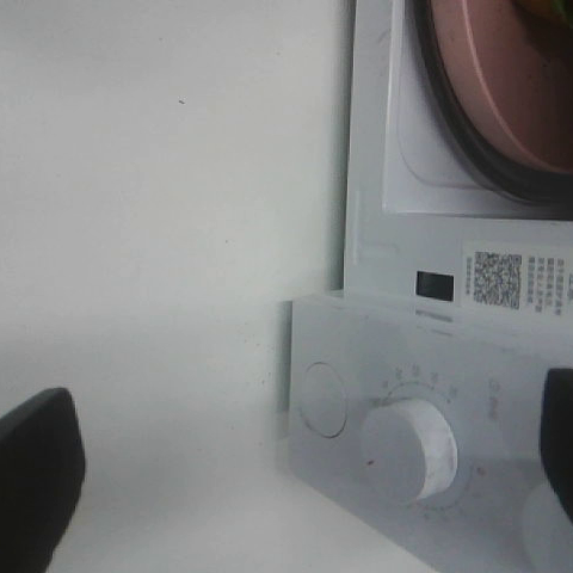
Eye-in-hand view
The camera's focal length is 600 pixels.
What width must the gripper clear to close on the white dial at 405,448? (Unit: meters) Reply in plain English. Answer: The estimated width of the white dial at 405,448 is 0.038 m.
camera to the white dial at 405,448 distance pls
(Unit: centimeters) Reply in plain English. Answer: The white dial at 405,448 has a depth from the camera of 22.3 cm.
